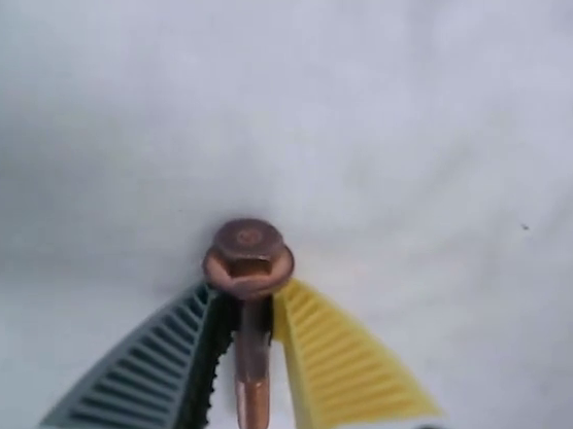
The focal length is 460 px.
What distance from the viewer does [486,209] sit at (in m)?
0.11

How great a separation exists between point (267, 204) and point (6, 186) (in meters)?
0.06

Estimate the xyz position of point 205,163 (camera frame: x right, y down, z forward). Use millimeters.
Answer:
(-18, -12, 105)

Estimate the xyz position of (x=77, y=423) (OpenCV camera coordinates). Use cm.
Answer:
(-3.6, 3.6, 7.9)

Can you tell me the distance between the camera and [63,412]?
81 mm

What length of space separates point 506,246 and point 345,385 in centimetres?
5.9

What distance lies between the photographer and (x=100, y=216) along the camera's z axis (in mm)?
110

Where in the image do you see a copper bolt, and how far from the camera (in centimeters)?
(248, 261), 10.3 centimeters

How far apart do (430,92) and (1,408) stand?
0.15 metres

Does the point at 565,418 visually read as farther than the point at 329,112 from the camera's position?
Yes

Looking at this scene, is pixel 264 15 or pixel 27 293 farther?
pixel 27 293

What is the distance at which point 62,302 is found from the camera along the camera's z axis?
121mm

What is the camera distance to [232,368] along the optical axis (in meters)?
0.13

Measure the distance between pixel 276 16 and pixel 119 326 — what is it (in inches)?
3.50

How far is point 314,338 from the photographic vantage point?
0.328ft

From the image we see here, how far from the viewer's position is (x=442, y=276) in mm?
123

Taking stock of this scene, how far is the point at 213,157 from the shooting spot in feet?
0.34
